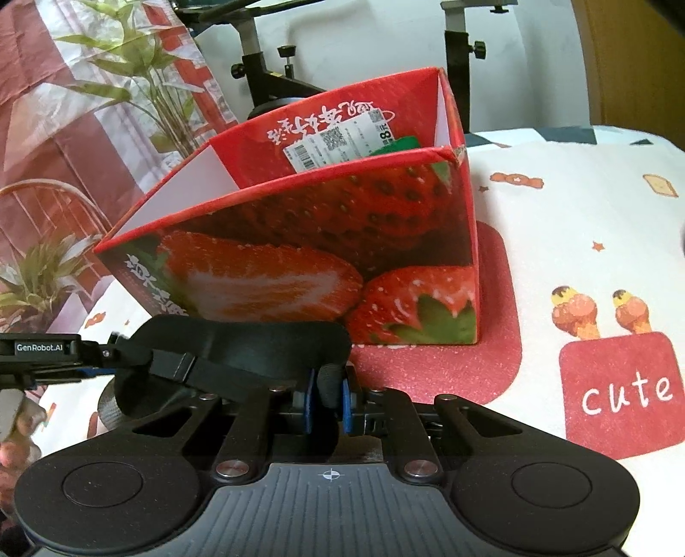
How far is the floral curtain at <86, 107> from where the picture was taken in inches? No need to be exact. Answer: 16 in.
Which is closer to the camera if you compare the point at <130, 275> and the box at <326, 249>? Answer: The box at <326, 249>.
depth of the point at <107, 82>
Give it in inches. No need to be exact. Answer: 17 in.
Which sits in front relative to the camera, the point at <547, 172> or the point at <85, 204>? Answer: The point at <547, 172>.
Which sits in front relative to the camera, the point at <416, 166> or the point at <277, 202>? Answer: The point at <416, 166>.
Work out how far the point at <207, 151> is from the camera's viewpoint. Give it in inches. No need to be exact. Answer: 14 in.
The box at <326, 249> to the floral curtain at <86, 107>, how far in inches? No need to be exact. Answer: 25 in.
